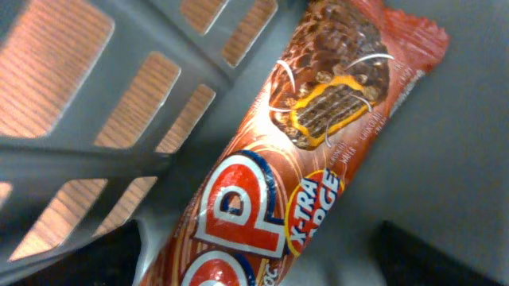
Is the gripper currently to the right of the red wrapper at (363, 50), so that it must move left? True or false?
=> False
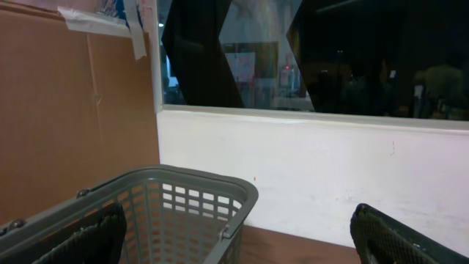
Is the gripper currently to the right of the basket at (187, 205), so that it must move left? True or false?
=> True
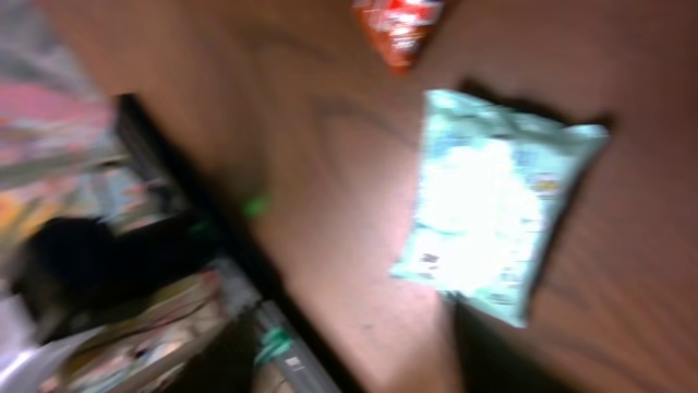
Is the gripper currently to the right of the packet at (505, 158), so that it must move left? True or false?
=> False
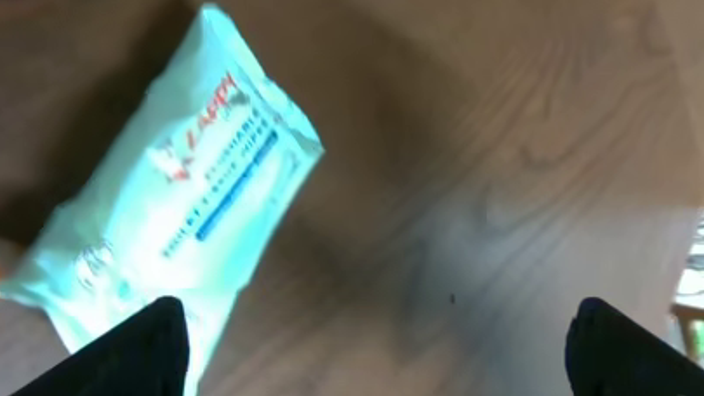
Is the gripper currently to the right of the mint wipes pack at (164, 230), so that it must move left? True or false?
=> True
